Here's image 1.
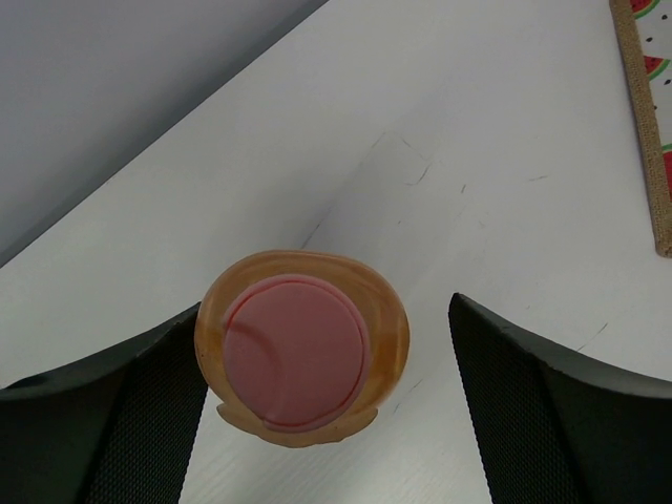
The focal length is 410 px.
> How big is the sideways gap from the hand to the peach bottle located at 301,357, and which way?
left by 0.6 cm
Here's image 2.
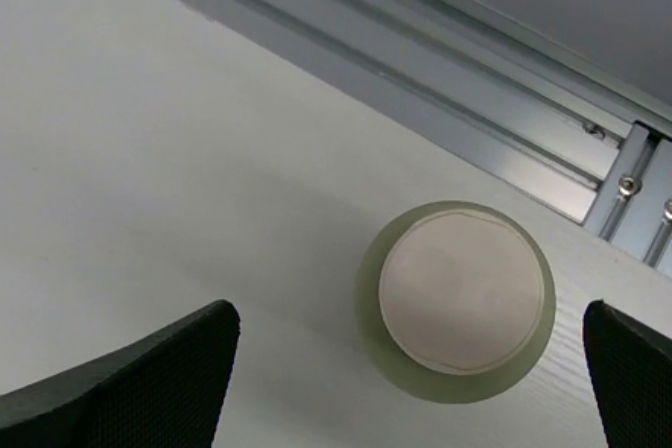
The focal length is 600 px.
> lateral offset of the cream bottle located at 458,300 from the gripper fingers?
right by 1.3 cm
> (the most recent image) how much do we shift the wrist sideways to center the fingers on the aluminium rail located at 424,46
right by 0.7 cm
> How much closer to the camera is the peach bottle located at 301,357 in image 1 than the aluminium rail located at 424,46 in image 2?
27.8 cm
